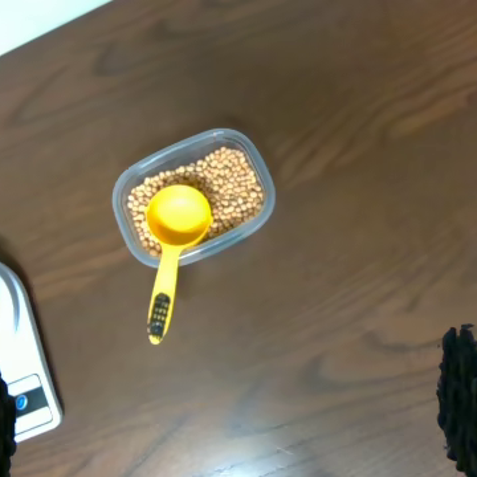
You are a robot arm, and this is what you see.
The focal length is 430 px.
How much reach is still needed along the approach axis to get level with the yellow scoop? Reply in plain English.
Still 33.8 cm.
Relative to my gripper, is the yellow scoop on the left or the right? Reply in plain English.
It's left for the yellow scoop.
